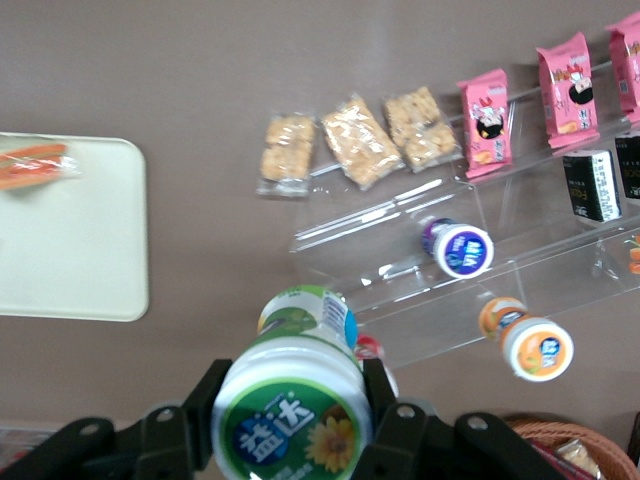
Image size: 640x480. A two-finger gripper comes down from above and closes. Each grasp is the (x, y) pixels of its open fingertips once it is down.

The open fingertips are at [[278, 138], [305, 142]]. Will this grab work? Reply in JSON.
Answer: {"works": false, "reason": "too_narrow"}

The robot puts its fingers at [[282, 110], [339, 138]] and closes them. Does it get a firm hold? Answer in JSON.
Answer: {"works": false, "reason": "slips"}

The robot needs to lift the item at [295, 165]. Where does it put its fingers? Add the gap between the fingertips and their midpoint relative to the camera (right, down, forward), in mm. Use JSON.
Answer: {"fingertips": [[259, 150], [318, 159]], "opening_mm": 81, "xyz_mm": [-48, -117, 524]}

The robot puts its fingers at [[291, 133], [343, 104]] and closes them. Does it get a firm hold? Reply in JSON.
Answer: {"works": false, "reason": "finger_hits_object"}

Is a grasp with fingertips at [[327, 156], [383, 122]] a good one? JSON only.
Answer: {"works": true}

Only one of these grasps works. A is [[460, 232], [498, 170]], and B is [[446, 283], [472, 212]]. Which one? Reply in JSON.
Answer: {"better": "B", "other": "finger_hits_object"}

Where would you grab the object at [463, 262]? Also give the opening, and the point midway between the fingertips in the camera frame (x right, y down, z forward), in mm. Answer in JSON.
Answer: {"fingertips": [[437, 277], [474, 216]], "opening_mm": 76, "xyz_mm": [142, 7, 417]}

